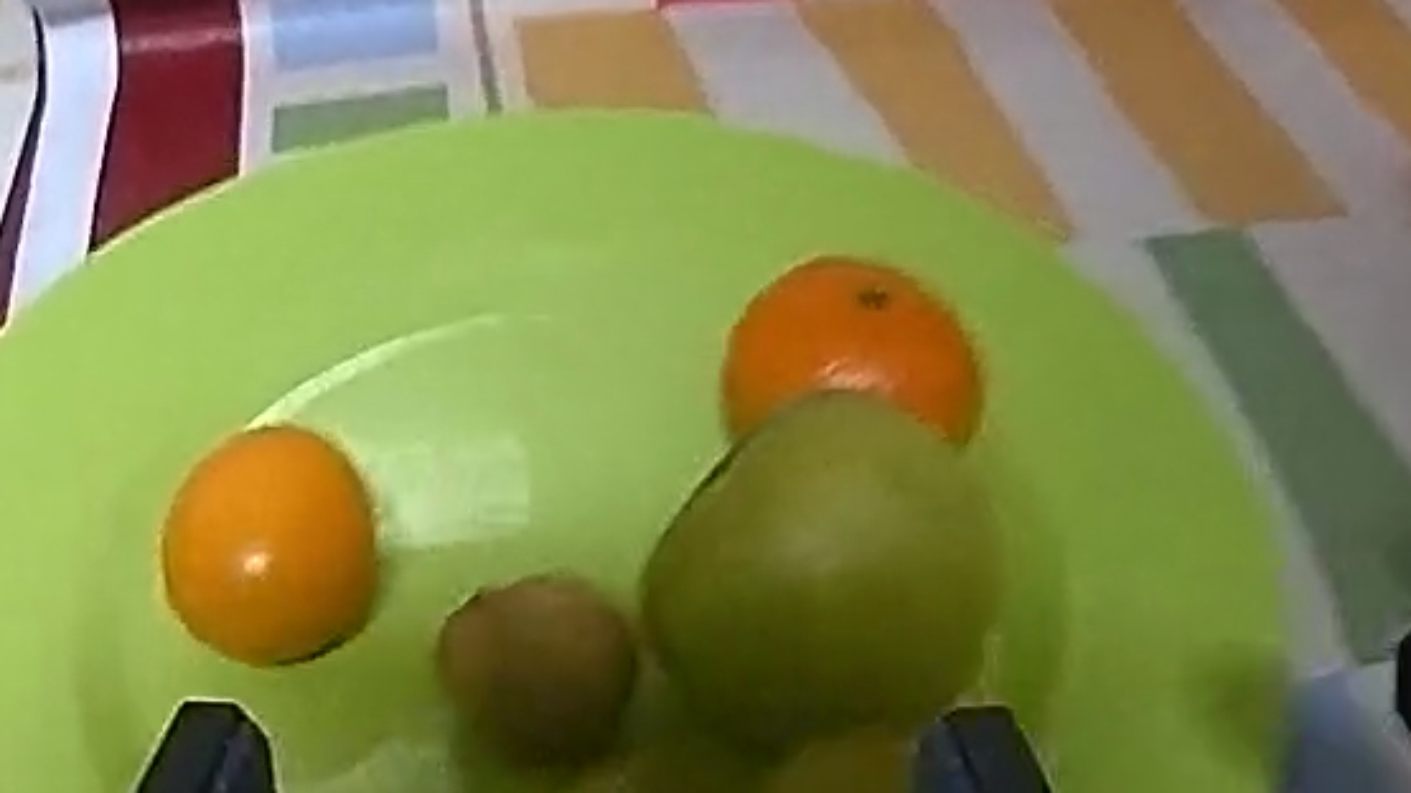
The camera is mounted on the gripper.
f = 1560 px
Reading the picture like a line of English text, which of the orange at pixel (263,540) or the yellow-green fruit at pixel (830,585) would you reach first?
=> the orange
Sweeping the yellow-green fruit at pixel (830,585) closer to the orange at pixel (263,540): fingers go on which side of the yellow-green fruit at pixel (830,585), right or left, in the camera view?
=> right
